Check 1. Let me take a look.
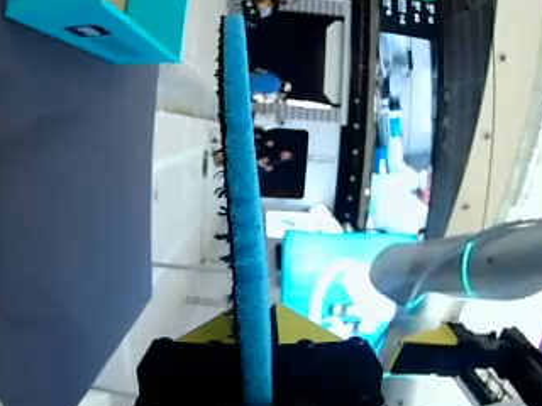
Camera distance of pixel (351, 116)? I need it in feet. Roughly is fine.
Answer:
23 feet.
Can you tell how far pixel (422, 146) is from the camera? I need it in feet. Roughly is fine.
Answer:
22 feet.
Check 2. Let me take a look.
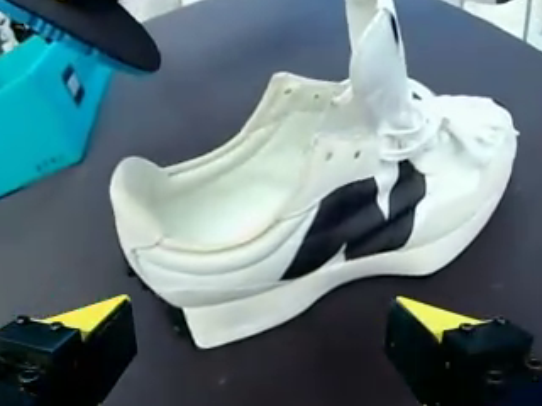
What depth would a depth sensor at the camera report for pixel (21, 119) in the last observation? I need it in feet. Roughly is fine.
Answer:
1 foot.
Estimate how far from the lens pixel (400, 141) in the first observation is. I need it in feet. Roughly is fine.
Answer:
22 feet.
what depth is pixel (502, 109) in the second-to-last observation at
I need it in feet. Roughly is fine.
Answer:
15 feet.
